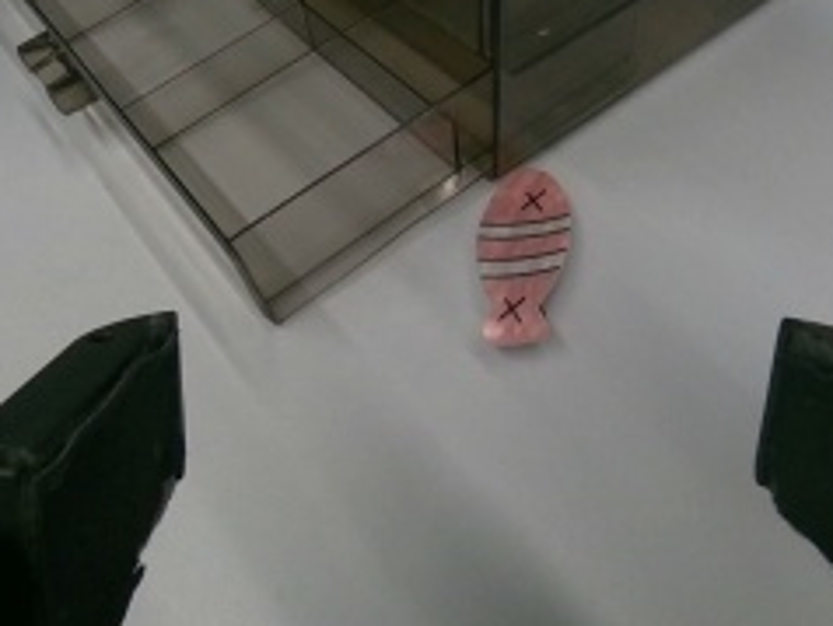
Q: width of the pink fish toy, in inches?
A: 0.9 inches.
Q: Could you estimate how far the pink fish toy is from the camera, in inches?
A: 7.7 inches.
